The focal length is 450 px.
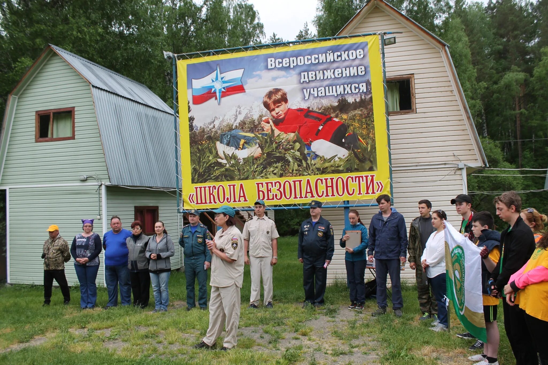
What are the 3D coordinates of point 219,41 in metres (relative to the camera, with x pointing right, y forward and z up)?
(-3.70, 30.47, 9.50)

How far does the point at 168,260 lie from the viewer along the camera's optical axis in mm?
9016

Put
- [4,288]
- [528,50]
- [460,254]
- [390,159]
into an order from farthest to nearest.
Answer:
[528,50] > [4,288] > [390,159] > [460,254]

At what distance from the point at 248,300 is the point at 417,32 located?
26.1 feet

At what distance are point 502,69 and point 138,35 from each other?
100.0ft

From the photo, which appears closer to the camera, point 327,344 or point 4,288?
point 327,344

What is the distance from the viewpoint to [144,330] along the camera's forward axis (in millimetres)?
7305

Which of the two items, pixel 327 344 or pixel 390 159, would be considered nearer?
pixel 327 344

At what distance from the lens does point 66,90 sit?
1388 cm

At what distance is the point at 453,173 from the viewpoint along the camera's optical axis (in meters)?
11.5

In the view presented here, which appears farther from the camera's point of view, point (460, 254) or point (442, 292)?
point (442, 292)

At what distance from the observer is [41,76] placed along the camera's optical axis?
14.1 metres

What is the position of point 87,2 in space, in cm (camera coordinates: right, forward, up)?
(-972, 2356, 941)

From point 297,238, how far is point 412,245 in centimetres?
2459

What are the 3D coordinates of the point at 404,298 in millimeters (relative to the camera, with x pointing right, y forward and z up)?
(2721, 9438, -2412)

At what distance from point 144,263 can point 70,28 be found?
1684cm

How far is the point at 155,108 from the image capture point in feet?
54.4

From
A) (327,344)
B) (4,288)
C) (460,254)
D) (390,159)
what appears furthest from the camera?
(4,288)

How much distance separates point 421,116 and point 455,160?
4.63 ft

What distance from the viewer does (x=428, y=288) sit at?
24.7ft

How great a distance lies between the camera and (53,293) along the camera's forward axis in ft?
39.3

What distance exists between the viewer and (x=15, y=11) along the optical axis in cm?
2236

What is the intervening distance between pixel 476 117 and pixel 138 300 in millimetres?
33819
